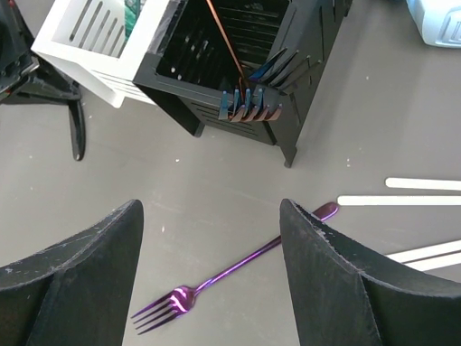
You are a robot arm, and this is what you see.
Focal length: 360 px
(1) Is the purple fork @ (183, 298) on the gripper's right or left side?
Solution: left
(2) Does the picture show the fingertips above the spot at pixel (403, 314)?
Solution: Yes.
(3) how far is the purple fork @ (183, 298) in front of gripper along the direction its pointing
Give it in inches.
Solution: I'd say 1.3 inches.
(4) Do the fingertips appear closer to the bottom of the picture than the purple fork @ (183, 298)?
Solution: No.
